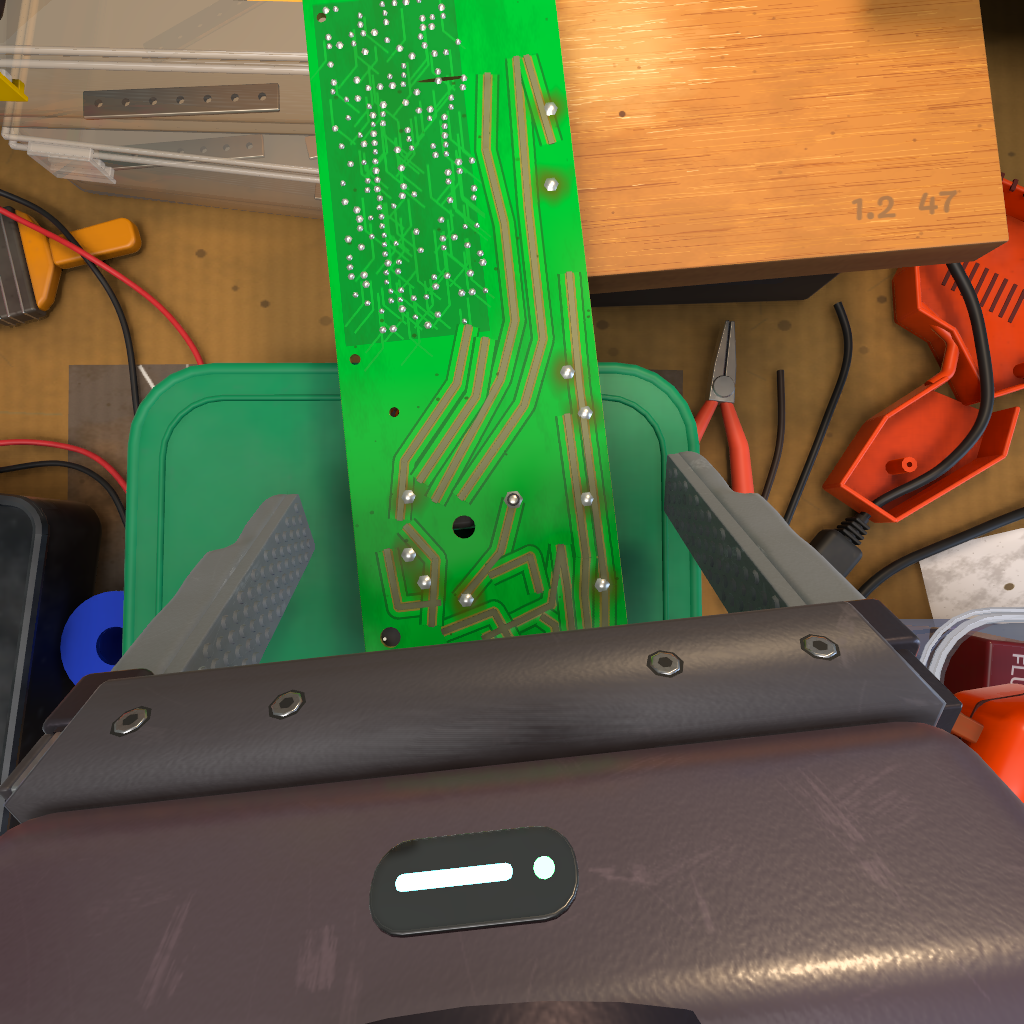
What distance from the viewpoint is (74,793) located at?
0.201 ft

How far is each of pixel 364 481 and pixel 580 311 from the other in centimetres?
8.7

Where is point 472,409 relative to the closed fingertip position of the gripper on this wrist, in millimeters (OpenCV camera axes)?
(-5, -29, 3)

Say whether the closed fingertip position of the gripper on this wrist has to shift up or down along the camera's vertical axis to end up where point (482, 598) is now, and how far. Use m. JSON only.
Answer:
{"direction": "down", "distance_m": 0.030}

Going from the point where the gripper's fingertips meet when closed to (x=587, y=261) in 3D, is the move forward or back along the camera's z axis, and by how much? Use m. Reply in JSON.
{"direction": "forward", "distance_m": 0.019}

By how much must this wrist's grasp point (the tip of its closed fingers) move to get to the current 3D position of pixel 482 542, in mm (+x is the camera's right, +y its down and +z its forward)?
(-1, 13, 1)

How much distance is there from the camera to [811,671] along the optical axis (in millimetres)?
67

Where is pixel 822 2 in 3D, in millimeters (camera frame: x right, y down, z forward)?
(110, -180, 186)

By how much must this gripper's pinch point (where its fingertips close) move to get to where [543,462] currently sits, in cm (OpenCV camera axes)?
(1.8, -1.2, 0.2)

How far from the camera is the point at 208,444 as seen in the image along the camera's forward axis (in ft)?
0.646

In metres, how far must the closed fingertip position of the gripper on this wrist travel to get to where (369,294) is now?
0.076

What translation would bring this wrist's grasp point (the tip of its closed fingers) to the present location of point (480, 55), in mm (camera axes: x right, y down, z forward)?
(-2, -145, 7)

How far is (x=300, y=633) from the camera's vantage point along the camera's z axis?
0.194m

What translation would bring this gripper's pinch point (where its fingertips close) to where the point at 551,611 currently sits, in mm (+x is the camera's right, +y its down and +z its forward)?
(20, 34, 0)

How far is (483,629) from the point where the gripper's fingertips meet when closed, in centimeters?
4.0

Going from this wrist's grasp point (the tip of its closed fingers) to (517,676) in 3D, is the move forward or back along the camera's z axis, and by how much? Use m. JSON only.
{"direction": "back", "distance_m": 0.093}

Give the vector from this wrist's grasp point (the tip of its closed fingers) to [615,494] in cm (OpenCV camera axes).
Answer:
(4.6, -0.3, 3.2)

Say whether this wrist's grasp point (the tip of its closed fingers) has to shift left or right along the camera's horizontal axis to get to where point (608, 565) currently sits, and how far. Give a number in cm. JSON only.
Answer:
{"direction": "right", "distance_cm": 3.8}

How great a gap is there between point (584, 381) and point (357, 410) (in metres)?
0.072

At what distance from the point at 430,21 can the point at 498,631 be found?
19.8 cm
